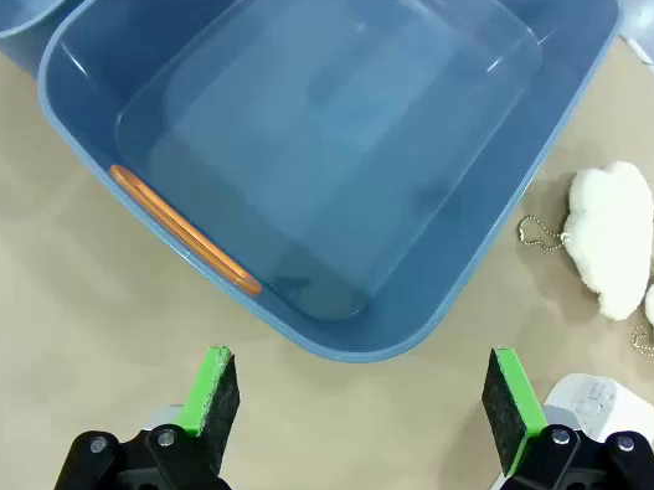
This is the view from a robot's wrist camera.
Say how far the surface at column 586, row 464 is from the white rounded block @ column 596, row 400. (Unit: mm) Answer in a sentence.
In the real scene, the surface at column 586, row 464 and the white rounded block @ column 596, row 400 are separated by 168 mm, point to point.
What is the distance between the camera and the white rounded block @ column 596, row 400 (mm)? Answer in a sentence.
The camera depth at the white rounded block @ column 596, row 400 is 214 mm.
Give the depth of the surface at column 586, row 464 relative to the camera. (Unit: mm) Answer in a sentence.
The camera depth at the surface at column 586, row 464 is 81 mm.
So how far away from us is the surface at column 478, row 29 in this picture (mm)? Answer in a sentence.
By my estimate, the surface at column 478, row 29 is 276 mm from the camera.
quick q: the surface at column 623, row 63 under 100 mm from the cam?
Nope
